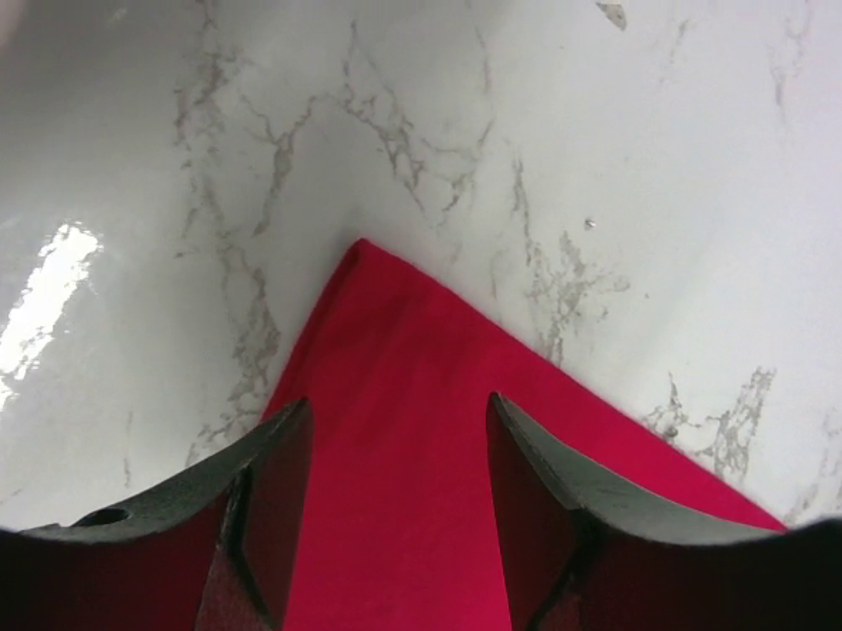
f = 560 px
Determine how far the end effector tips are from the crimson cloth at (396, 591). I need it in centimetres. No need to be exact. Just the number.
7
